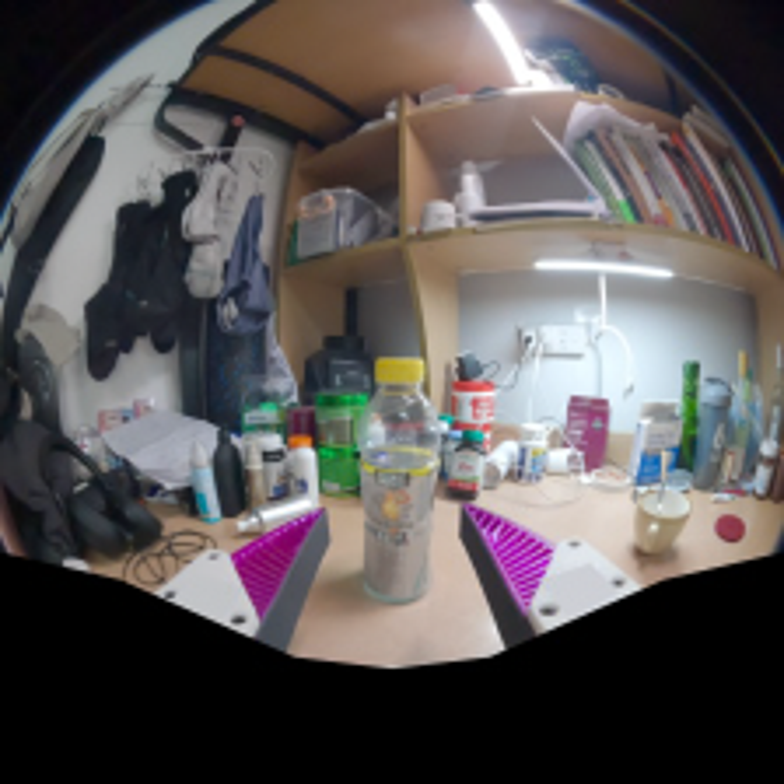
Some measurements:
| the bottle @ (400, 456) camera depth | 230 millimetres. |
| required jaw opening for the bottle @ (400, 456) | 59 millimetres. |
